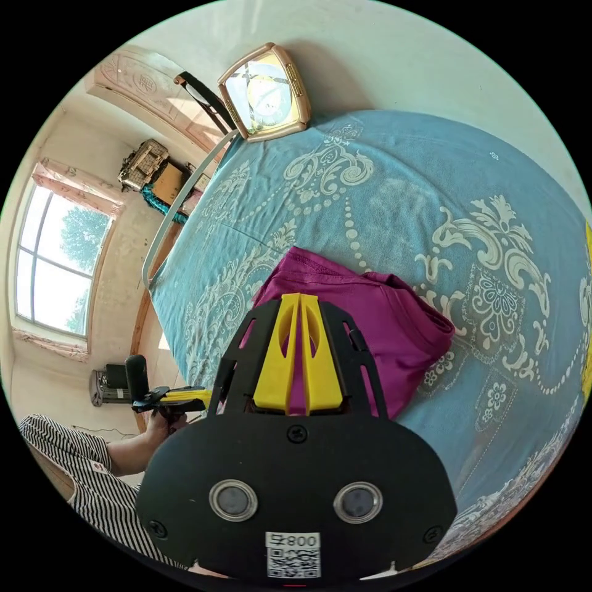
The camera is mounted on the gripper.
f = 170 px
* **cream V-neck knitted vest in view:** No
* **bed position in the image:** (431, 185)
